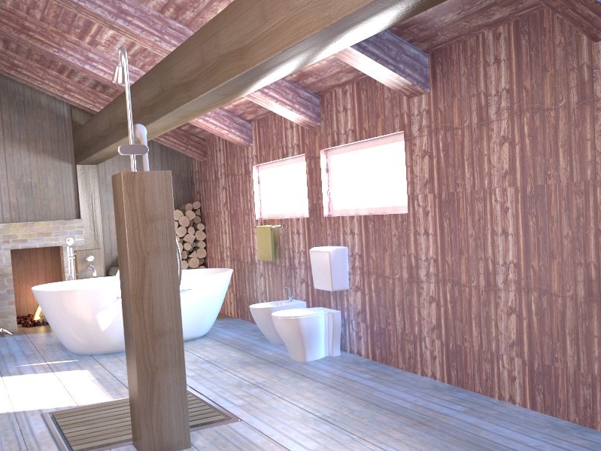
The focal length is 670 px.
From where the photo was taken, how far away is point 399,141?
4906 millimetres

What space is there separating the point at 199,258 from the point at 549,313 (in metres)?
5.92

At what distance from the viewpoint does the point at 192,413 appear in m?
4.12

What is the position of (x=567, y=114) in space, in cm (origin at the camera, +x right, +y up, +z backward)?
(138, 57, -346)

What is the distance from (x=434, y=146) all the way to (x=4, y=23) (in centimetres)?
415

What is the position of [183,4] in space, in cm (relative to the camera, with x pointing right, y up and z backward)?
(-86, 161, -494)

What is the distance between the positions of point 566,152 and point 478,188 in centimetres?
70

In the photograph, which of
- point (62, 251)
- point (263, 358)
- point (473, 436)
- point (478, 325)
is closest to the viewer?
point (473, 436)

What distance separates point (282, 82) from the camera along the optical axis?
18.6ft

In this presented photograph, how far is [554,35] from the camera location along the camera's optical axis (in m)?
3.51

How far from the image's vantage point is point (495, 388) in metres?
4.05

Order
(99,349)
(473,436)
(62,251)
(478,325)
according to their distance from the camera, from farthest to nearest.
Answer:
(62,251) > (99,349) > (478,325) > (473,436)

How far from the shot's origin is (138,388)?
3417mm

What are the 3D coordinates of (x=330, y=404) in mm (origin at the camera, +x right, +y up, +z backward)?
(189, -1127, -4158)

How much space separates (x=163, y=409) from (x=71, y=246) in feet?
17.4

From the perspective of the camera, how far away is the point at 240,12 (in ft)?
11.8

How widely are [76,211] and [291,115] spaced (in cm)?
396

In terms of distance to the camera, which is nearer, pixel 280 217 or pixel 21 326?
pixel 280 217

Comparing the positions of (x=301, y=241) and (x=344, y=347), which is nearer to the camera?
(x=344, y=347)

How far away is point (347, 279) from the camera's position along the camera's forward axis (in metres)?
5.55

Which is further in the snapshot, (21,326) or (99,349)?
(21,326)

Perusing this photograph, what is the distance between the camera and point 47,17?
613 centimetres

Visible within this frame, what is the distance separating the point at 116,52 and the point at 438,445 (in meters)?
4.81
